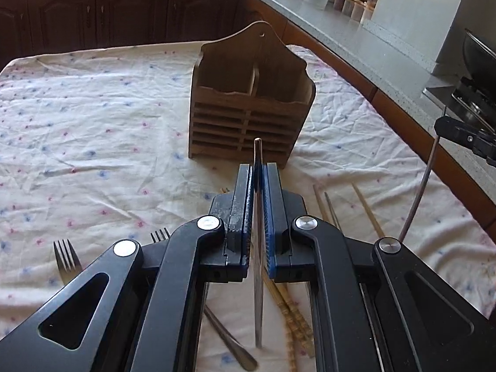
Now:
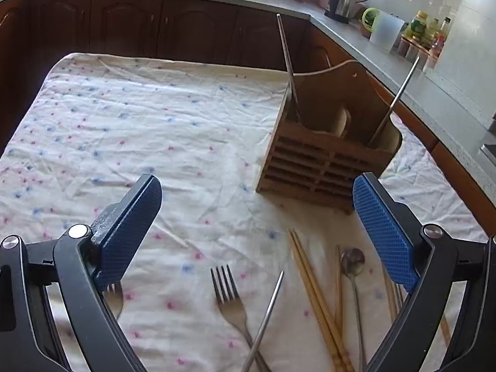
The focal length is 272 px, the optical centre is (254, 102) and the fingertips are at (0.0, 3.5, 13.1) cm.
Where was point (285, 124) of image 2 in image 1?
[197, 91]
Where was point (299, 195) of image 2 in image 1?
[229, 156]
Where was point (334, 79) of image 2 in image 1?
[242, 41]
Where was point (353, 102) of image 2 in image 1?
[265, 60]
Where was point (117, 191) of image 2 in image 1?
[65, 178]
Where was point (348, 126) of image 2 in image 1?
[256, 83]
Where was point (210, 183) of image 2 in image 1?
[145, 157]
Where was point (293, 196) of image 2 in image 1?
[224, 158]
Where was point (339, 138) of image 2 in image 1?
[250, 96]
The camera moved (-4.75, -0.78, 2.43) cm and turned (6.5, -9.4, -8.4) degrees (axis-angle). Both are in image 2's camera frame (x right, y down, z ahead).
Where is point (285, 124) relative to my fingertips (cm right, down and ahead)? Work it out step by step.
In image 1: (197, 91)
Lens distortion: small
Without the rotation = (197, 91) rotated by (-6.5, 9.4, 8.4) degrees = (242, 117)
Shift in x = 242 − 285 = -43 px
Pixels from centre = 242 − 254 = -12 px
Depth = (focal length × move right − pixels from centre × move ahead) / shift = (272 × (-4.75) − (-12) × 2.43) / (-43) = (-1292 − (-29.16)) / (-43) = -1262.84 / (-43) = 29.4 cm
Right of the camera = (x − centre x) × depth / focal length = (285 − 254) × 29.4 / 272 = 3.4 cm
Down from the camera = (y − centre y) × depth / focal length = (124 − 102) × 29.4 / 272 = 2.4 cm
Offset = (right, down, depth) − fingertips = (3.4, 2.4, 29.4) − (0.0, 3.5, 13.1) = (3.4, -1.1, 16.3) cm
Between the fingers? no
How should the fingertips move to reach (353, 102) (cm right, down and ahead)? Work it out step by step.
In image 1: (265, 60)
Lens distortion: too large to triangulate
Depth ≈ 33.0 cm
Right of the camera ≈ 12.6 cm
Down from the camera ≈ 0.0 cm
Offset = (right, down, depth) − fingertips = (12.6, 0.0, 33.0) − (0.0, 3.5, 13.1) = (12.6, -3.5, 19.9) cm
Between the fingers? no
